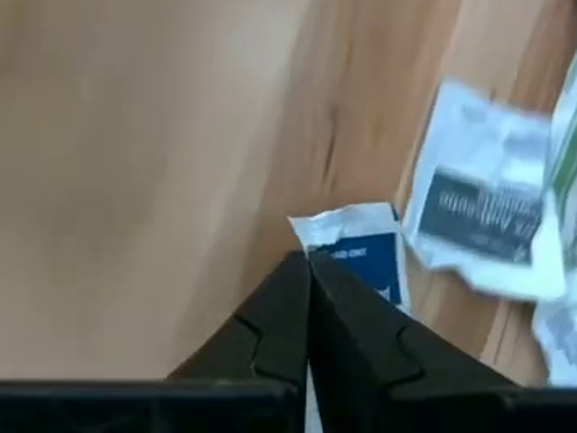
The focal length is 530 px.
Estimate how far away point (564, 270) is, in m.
0.162
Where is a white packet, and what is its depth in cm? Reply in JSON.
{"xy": [482, 227], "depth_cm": 15.4}
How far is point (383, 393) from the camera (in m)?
0.060
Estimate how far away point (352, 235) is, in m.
0.146
